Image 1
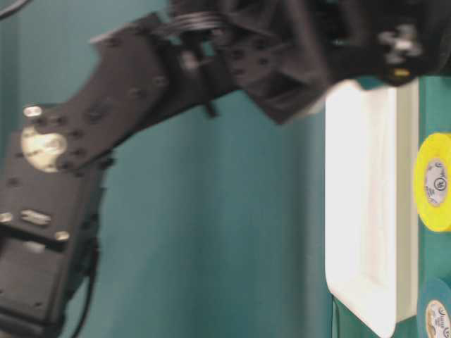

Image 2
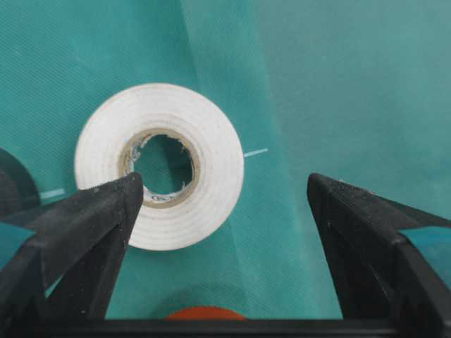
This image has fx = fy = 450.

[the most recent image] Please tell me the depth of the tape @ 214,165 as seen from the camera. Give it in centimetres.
20.2
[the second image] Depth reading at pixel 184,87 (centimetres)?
19.9
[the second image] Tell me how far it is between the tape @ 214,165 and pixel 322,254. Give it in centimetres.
7.7
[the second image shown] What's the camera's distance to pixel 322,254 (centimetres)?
23.0
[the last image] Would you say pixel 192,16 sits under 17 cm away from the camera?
no
